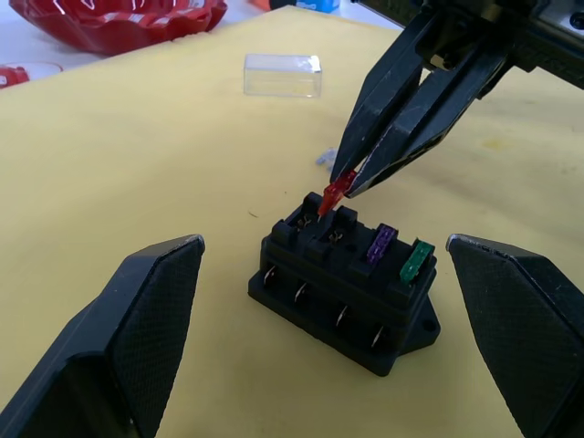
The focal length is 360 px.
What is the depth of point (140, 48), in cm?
37.5
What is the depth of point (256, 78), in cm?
30.5
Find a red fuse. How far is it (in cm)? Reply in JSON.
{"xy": [333, 193], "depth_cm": 13.8}
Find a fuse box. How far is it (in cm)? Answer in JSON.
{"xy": [351, 292], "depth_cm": 12.9}
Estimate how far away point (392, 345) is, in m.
0.130
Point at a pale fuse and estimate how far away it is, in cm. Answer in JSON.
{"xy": [324, 158], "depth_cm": 23.5}
